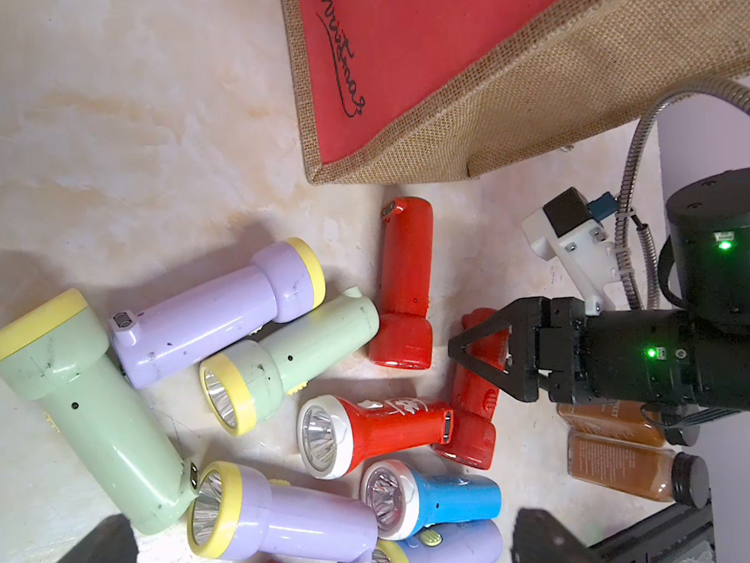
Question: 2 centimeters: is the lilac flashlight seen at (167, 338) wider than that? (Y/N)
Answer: Y

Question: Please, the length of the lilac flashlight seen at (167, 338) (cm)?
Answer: 11.9 centimeters

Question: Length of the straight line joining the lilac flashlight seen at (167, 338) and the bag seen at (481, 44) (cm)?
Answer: 20.1 centimeters

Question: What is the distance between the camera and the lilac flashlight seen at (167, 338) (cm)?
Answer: 22.3 centimeters

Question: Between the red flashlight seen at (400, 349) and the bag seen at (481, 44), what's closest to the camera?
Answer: the bag

